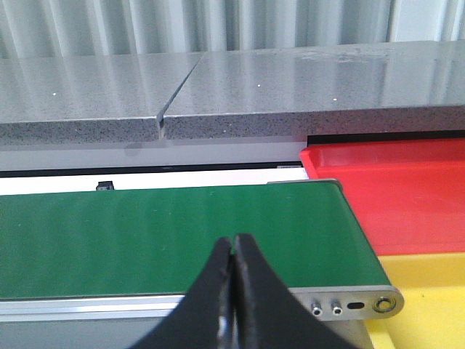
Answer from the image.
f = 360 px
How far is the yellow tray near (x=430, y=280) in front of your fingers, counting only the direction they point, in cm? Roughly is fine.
18 cm.
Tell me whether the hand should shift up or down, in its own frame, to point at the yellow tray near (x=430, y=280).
Down.
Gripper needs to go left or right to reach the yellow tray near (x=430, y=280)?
Right.
